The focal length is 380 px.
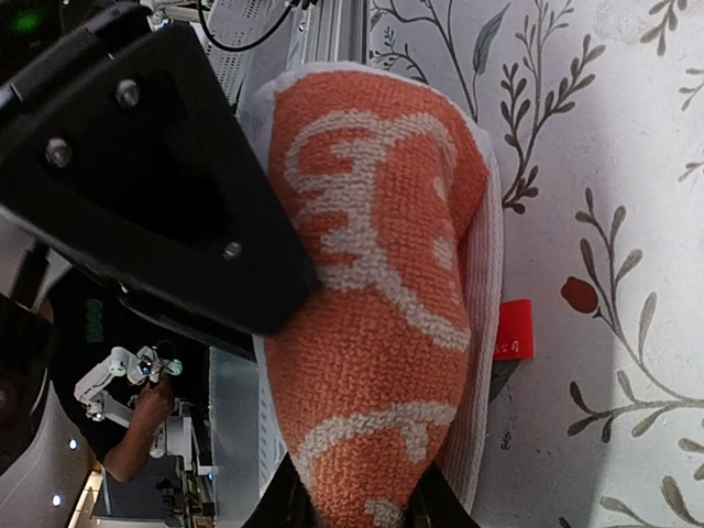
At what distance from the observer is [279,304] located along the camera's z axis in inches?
2.55

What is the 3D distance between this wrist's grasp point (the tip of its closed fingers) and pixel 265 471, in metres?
0.230

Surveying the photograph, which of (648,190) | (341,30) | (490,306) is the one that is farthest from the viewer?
(341,30)

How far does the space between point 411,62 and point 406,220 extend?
4.51 inches

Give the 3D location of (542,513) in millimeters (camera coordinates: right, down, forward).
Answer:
(48, 64, 72)

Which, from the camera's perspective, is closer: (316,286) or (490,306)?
(316,286)

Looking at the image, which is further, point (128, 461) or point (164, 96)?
point (128, 461)

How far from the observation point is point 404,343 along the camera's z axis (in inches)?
2.58

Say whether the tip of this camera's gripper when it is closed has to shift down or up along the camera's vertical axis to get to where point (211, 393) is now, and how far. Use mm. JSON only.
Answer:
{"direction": "down", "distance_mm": 181}

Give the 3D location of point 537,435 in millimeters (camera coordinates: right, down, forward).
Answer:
(46, 44, 80)

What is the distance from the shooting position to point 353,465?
60 millimetres

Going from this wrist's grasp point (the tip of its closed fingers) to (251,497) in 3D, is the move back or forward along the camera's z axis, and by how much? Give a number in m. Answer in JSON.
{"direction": "forward", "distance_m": 0.225}

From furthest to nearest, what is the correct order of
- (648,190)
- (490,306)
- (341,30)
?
1. (341,30)
2. (490,306)
3. (648,190)

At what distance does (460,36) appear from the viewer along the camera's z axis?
121 mm

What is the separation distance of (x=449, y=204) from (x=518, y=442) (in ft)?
0.213

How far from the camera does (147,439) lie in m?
0.722

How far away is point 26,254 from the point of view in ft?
0.300

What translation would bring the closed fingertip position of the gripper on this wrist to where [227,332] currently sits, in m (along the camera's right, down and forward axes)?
(-0.042, -0.030, 0.020)

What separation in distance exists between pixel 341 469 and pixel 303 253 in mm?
40

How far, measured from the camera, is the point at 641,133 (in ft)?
0.206

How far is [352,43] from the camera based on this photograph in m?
0.214

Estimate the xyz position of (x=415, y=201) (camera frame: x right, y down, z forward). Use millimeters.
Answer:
(12, -12, 72)

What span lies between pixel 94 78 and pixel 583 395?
0.442 ft

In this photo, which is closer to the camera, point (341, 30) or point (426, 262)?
point (426, 262)

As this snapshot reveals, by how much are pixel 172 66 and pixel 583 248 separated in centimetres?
10.5

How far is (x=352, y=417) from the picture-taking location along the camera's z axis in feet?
0.206
